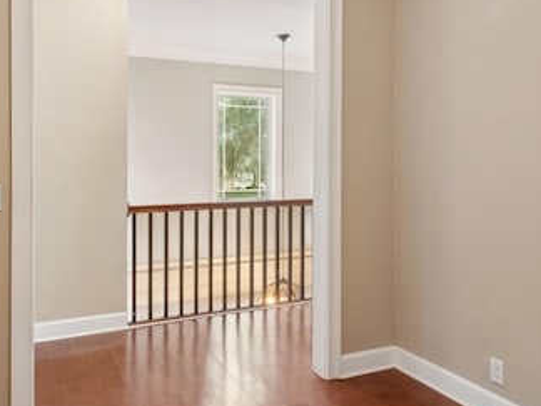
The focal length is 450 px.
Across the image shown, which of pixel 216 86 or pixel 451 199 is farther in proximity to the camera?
pixel 216 86

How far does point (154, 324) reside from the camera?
3.47 metres

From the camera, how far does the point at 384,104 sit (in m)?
2.81

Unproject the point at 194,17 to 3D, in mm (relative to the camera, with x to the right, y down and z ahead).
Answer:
(-855, -2059, 4733)

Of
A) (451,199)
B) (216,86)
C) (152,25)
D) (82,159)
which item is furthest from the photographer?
(216,86)

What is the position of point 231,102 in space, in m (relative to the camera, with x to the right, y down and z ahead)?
(-0.64, -1.58, 6.85)

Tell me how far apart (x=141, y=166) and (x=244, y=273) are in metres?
2.18

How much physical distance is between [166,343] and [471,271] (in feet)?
6.45

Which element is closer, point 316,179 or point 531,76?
point 531,76

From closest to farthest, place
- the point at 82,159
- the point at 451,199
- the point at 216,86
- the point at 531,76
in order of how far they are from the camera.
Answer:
the point at 531,76 → the point at 451,199 → the point at 82,159 → the point at 216,86

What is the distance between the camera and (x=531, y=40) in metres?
2.13

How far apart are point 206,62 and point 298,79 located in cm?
165

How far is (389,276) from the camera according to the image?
2.94 metres

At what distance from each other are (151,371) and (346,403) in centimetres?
112

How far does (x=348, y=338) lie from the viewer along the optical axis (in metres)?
2.81

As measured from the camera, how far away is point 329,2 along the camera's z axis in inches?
99.8

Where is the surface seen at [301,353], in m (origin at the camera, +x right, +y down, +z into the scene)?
(0.17, 0.96, 3.10)

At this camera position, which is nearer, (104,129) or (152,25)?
(104,129)

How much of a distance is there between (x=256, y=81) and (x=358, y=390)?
5.21 meters

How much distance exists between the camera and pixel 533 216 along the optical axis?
2.21m

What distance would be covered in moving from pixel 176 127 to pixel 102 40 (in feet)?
10.6

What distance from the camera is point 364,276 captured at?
2839mm

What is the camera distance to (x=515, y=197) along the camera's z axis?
89.4 inches
